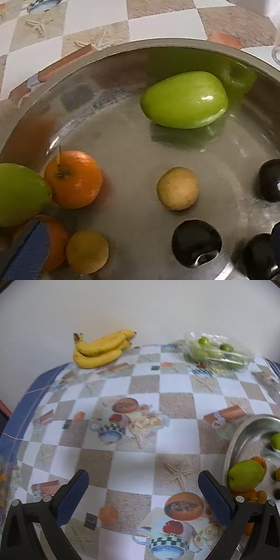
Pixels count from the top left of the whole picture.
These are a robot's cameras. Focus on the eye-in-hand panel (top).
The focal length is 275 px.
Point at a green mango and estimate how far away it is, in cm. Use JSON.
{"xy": [9, 194], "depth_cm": 13.4}
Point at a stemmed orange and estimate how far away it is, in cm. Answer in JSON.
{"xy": [72, 179], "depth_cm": 15.4}
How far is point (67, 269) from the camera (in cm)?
16.0
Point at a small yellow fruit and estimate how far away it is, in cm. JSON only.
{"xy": [87, 252], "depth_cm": 14.6}
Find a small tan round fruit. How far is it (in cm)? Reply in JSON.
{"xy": [177, 188], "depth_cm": 15.2}
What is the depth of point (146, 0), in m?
0.250
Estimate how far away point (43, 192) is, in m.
0.143
